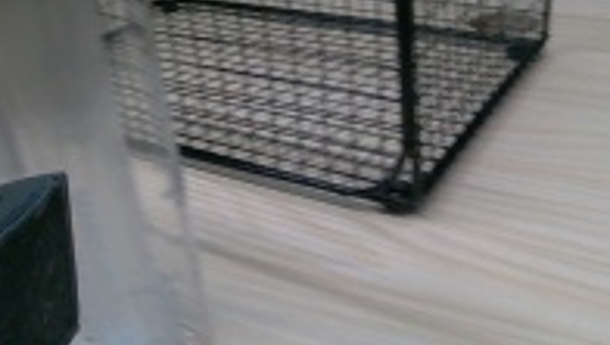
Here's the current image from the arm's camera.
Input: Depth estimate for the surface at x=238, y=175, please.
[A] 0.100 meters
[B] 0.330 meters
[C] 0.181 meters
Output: B
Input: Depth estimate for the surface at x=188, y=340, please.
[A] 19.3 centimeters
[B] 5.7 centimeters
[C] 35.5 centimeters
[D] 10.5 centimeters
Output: A
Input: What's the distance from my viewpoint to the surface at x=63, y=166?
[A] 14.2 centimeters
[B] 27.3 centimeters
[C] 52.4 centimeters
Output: A
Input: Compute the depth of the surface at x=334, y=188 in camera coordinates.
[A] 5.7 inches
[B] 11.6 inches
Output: B
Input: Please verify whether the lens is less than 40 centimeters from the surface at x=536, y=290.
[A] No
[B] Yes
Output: B
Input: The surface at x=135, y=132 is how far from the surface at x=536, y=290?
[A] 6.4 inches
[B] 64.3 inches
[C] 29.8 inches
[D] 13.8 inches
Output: A
